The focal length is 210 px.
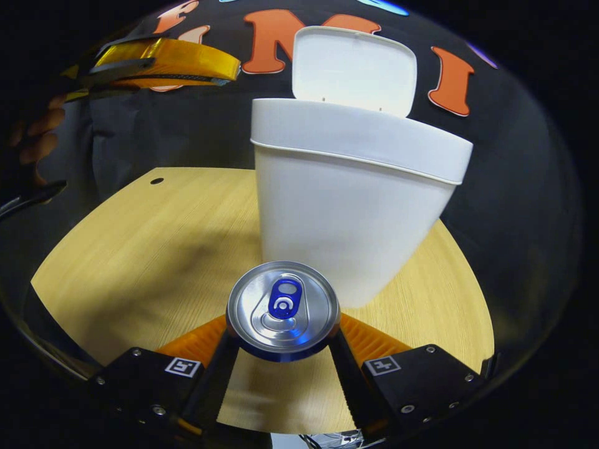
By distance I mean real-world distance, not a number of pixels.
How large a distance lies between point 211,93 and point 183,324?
53.8cm

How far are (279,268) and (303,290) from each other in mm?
21

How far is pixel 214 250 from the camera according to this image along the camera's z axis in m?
0.304

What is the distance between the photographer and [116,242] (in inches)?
10.13

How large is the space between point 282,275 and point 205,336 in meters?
0.065

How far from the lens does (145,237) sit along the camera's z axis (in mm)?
286

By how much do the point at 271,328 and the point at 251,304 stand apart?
20 millimetres

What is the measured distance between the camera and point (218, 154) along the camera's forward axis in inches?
19.78

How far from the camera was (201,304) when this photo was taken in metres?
0.218

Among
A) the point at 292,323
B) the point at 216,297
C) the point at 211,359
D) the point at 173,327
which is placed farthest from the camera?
the point at 216,297

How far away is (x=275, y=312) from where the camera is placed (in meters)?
0.099

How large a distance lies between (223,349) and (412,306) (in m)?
0.283

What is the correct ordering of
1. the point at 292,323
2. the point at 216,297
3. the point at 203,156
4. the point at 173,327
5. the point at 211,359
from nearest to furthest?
the point at 211,359 < the point at 292,323 < the point at 173,327 < the point at 216,297 < the point at 203,156

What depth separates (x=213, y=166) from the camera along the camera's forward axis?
0.538 meters

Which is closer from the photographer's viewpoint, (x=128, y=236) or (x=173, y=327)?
(x=173, y=327)

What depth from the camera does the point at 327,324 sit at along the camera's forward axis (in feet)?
0.326

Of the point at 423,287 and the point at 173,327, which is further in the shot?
the point at 423,287

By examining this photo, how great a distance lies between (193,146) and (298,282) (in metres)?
0.562

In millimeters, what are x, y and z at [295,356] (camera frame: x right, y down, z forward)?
(0, 83, 88)

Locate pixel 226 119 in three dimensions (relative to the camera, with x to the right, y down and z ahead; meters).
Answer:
(-0.175, -0.304, 0.414)

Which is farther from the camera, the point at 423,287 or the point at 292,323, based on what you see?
the point at 423,287

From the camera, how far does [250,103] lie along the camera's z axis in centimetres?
38.0

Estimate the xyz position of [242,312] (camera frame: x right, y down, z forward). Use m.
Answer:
(-0.031, 0.056, 0.098)
